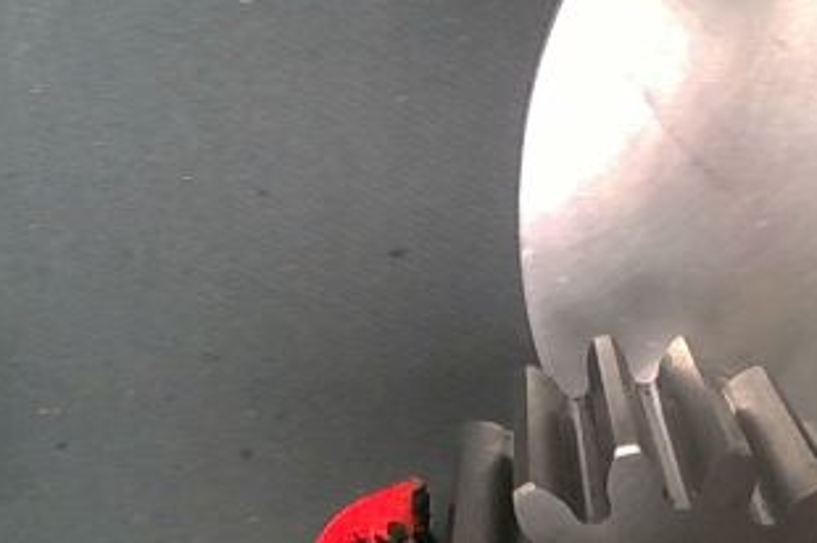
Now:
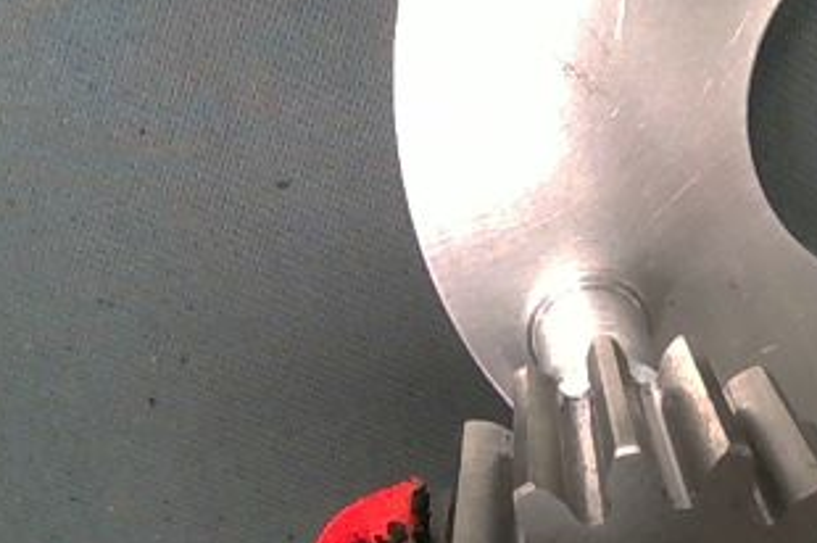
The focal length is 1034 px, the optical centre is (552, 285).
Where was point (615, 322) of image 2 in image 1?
hidden
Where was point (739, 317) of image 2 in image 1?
out of view
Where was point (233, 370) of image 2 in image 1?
[329, 429]
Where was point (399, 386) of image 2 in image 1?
hidden
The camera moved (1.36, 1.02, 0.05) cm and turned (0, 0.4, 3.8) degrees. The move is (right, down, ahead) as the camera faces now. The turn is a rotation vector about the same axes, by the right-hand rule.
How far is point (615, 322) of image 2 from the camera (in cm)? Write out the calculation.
Match in image 1: hidden, so can't triangulate
Depth ≈ 12.5 cm
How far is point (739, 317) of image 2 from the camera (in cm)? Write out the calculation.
Match in image 1: out of view, so can't triangulate
Depth ≈ 13.8 cm
